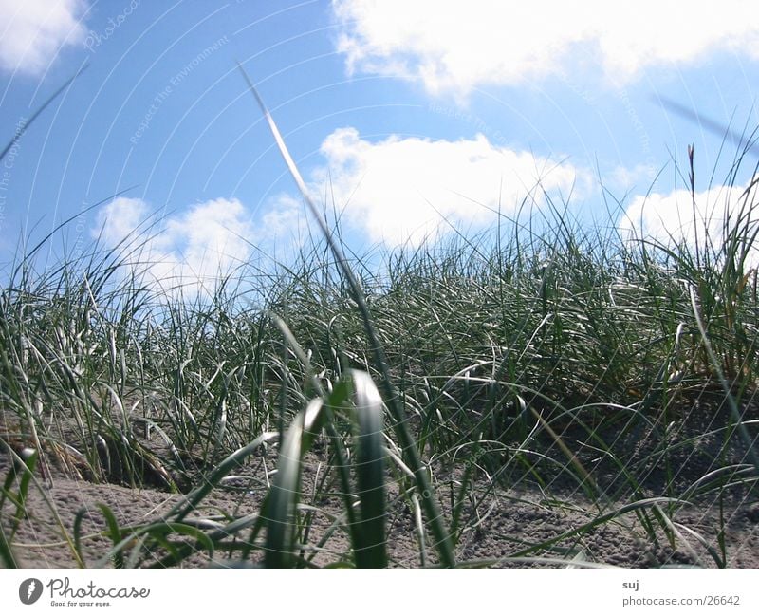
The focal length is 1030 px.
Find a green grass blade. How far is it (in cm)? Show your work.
Pixel: (369, 475)
Opposite edges: (367, 374), (373, 568)
Span in pixels = sqrt((373 - 367)^2 + (568 - 374)^2) = 194 px
True span: about 6.0 cm
Distance = focal length * true span / span in pixels = 1030 * 6.0 / 194 = 31.9 cm
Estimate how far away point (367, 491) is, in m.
0.314
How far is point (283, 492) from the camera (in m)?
0.317
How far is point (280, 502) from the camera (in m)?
0.316
